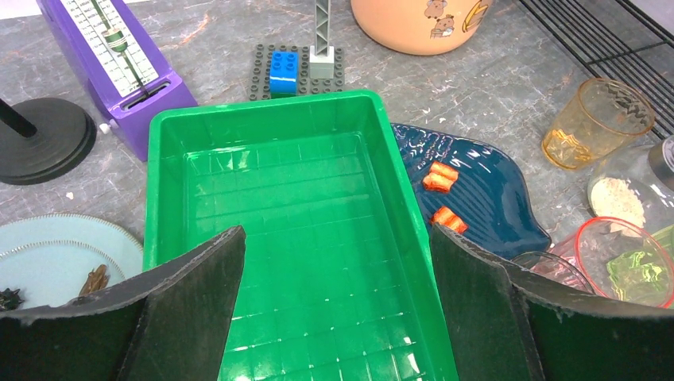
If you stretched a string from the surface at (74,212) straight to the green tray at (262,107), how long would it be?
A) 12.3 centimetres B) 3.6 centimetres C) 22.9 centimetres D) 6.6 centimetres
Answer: C)
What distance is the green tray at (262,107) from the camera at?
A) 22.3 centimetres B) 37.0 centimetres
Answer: B)
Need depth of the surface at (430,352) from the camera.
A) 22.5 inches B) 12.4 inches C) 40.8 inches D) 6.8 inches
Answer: B)
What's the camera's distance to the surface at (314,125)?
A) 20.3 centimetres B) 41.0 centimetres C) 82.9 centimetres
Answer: B)
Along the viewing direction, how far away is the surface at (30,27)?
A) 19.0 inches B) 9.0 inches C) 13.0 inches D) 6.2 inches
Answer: A)
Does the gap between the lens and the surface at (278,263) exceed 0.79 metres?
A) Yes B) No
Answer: B)
